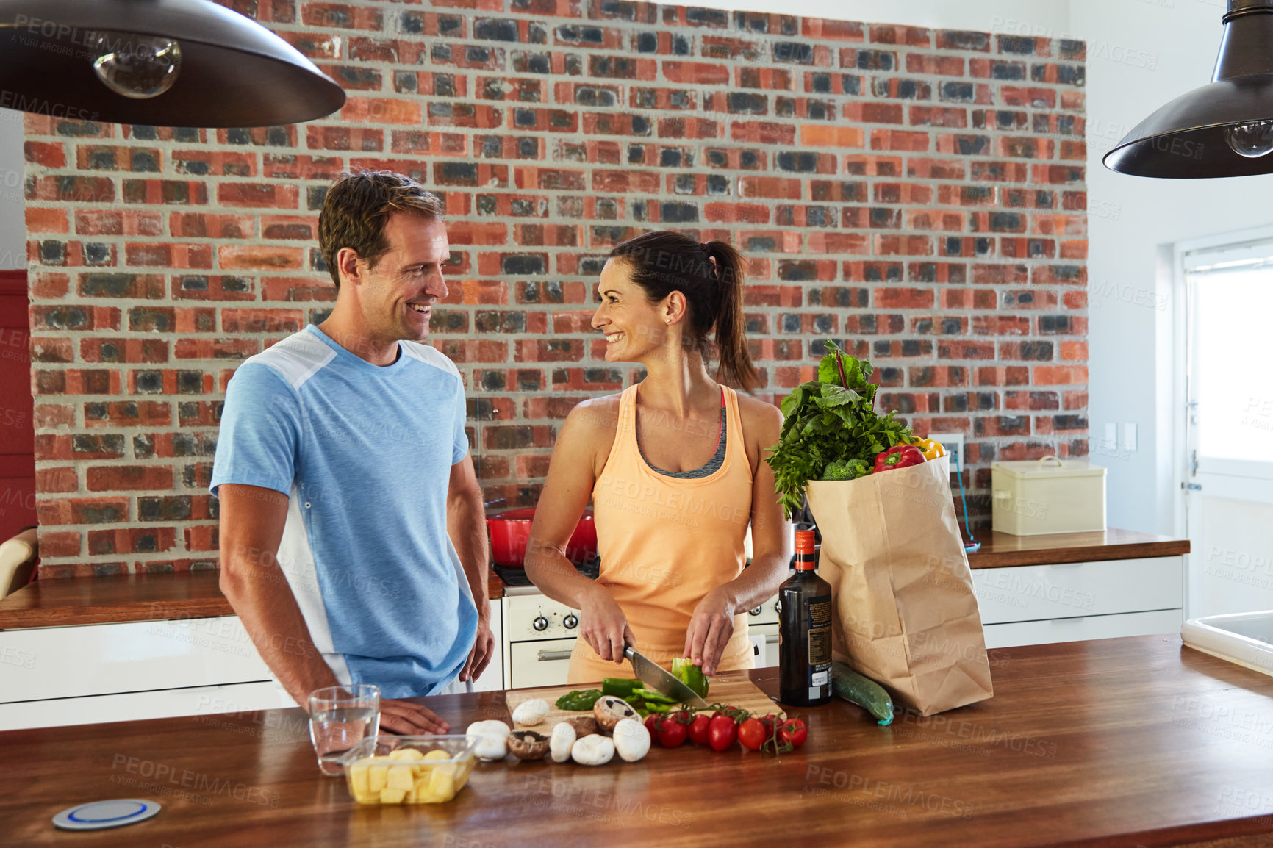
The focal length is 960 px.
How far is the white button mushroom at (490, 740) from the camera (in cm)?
127.2
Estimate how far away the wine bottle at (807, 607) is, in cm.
146.9
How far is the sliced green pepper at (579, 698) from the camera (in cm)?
143.5
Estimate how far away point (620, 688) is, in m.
1.474
